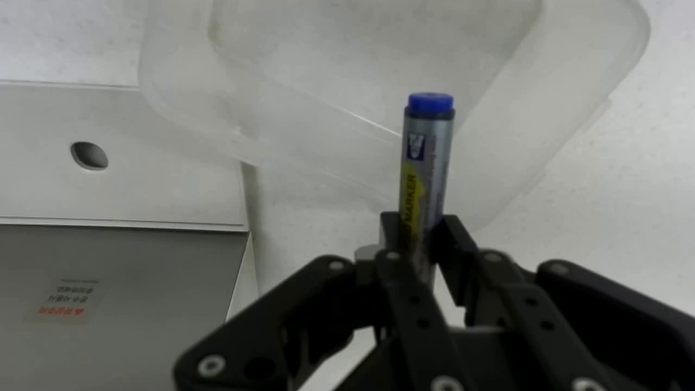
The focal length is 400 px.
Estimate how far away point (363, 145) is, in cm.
26.1
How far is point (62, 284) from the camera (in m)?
0.233
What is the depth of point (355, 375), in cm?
8.4
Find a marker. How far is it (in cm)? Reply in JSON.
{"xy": [428, 123], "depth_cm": 13.9}
